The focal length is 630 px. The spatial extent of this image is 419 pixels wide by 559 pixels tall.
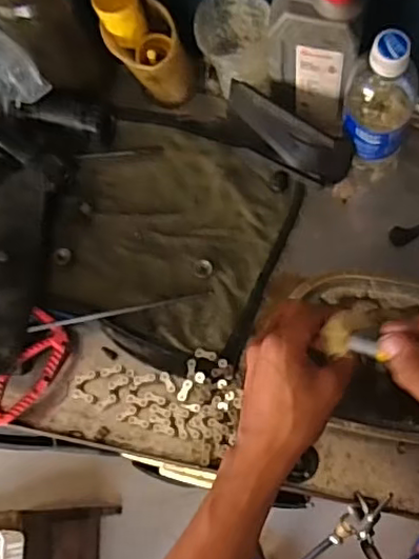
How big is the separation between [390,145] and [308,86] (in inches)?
3.72

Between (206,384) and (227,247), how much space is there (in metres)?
0.143

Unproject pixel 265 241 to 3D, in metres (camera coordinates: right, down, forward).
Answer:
(0.059, -0.036, 0.640)

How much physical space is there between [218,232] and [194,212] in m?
0.033

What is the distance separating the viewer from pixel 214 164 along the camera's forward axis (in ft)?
2.201

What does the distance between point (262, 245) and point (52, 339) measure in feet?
0.717

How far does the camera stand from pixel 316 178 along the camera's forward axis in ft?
2.092

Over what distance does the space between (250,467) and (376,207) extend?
1.098ft

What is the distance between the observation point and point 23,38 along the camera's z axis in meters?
0.622

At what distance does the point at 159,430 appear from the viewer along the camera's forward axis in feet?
1.923

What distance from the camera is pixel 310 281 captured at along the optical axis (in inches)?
23.70

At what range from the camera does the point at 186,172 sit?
2.217 feet

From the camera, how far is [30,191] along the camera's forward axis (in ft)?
2.084

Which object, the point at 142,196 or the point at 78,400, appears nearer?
the point at 78,400

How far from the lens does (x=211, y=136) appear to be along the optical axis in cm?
68.9

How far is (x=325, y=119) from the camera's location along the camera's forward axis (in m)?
0.650

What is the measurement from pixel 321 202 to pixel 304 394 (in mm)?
262

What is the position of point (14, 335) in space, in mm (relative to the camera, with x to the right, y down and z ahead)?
(-170, 54, 597)

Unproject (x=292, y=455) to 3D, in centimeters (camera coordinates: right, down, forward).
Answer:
(6.1, 13.0, 44.7)

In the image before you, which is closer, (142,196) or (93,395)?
(93,395)
